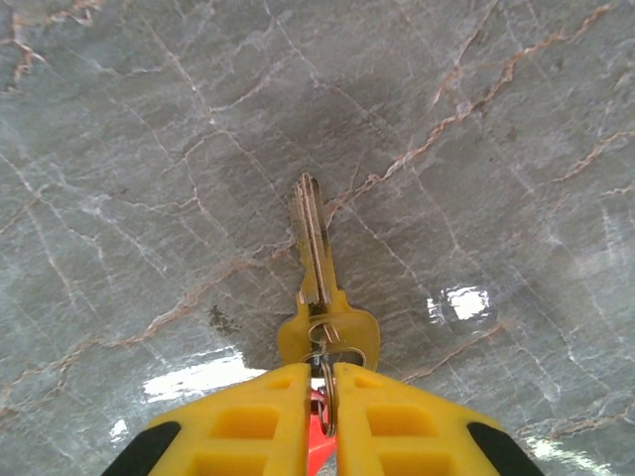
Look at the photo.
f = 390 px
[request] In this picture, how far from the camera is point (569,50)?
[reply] Point (569,50) sits about 8 cm away.
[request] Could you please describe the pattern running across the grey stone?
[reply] The grey stone has thin, branching veins in pale and rusty brown tones.
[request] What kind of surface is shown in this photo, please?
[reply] A shiny grey, marble-like stone surface
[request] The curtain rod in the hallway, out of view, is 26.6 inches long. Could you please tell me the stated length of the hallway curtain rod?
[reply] 26.6 inches
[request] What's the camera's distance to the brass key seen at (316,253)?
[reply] About 9 cm from the camera.
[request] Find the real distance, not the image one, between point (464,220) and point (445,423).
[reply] That's roughly 4 cm.
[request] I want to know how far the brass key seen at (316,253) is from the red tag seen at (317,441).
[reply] Just about 5 cm.
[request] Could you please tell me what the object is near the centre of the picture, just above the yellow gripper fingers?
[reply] A brass-coloured key
